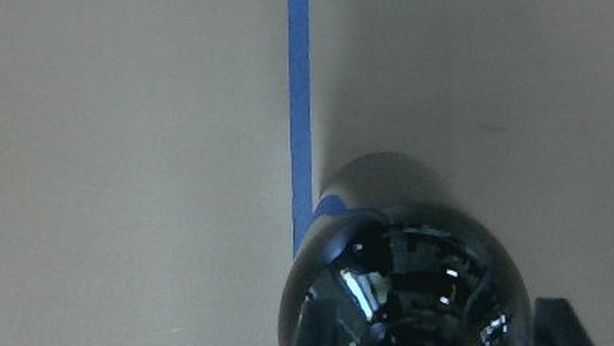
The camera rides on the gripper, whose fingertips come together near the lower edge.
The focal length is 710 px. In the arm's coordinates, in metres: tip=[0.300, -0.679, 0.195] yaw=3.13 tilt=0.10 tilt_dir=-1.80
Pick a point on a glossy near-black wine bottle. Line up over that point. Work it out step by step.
Glossy near-black wine bottle: pixel (398, 292)
Going straight down, the gripper lands at: (435, 340)
Gap right in the image ≈ -0.007 m
Gap up in the image ≈ 0.006 m
Image right, in the arm's axes = (cos(yaw), sin(yaw)) = (cos(3.13), sin(3.13)) = (-1.000, 0.012)
Image up, in the arm's axes = (-sin(yaw), cos(yaw)) = (-0.012, -1.000)
Move = gap right × image right + gap up × image up = -0.007 × (-1.000, 0.012) + 0.006 × (-0.012, -1.000) = (0.007, -0.006) m
Target = tip + move = (0.300, -0.679) + (0.007, -0.006) = (0.307, -0.685) m
Length of the move = √(0.007² + (-0.006)²) = 0.009 m
Lined up already (within 0.02 m)? 0.009 < 0.02, so yes
